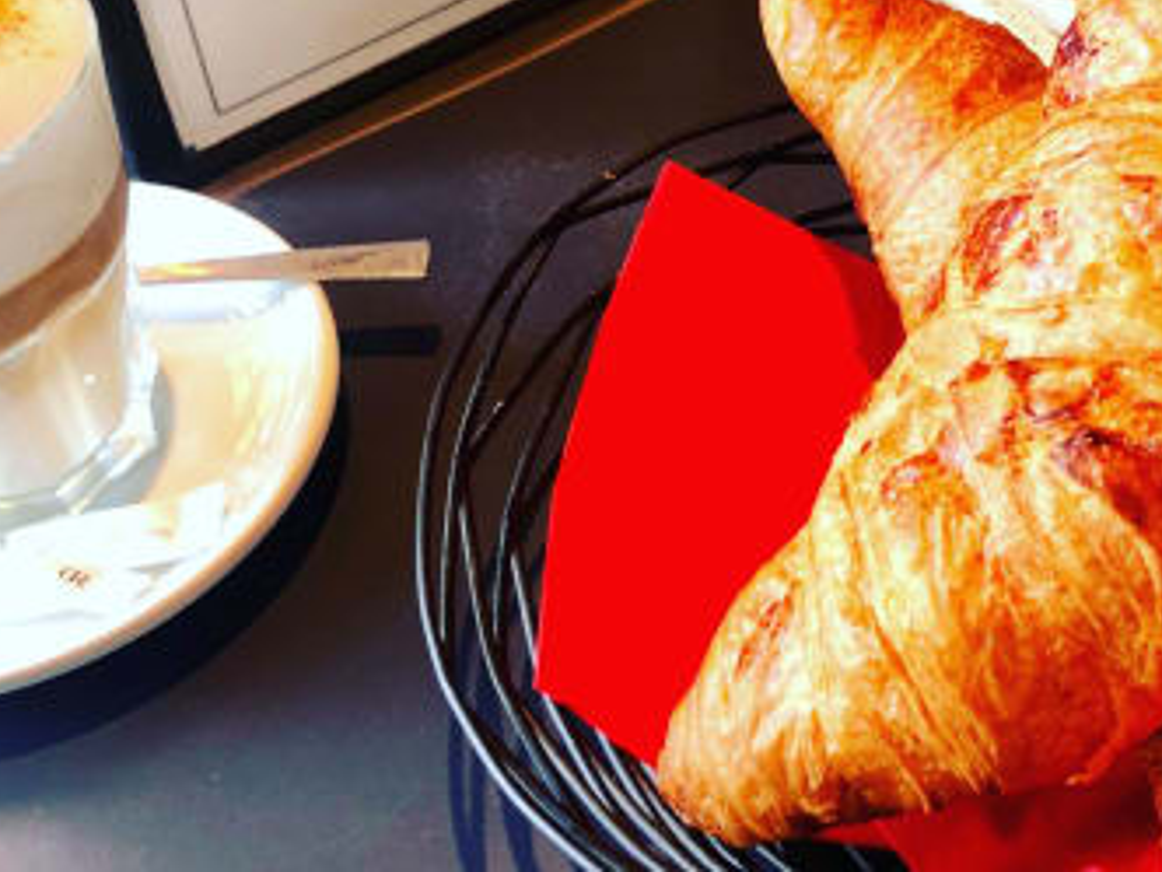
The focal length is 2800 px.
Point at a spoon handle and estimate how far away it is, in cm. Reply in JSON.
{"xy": [306, 264], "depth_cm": 55.5}
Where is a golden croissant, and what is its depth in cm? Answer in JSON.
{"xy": [1058, 390], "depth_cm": 41.2}
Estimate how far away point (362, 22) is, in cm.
60.9
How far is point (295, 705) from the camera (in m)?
0.497
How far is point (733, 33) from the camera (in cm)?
63.6
